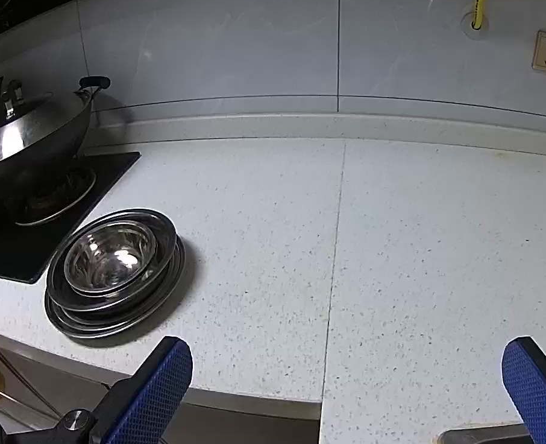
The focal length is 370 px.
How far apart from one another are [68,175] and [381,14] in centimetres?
70.3

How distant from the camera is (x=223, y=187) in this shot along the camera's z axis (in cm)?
64.7

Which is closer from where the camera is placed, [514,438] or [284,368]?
[514,438]

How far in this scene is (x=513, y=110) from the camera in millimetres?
652

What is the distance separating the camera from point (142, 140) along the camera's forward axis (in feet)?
2.825

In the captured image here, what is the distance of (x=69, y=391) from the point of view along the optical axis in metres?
0.509

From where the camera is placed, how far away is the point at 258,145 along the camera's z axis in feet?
2.544

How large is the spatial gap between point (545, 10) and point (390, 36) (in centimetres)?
33.8

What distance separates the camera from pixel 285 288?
0.444m

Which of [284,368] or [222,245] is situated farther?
[222,245]

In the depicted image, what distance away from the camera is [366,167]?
66.1 centimetres

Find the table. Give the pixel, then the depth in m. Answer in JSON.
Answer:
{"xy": [401, 250], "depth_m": 0.475}

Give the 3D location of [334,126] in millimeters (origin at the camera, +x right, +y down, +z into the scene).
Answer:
(125, -200, 756)

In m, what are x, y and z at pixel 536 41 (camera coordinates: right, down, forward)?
(0.511, -0.379, 0.550)

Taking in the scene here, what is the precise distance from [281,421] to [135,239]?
0.303 meters

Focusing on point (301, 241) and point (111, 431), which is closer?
point (111, 431)

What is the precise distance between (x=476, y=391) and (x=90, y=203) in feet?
2.249

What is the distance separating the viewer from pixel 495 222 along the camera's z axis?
50.0 cm
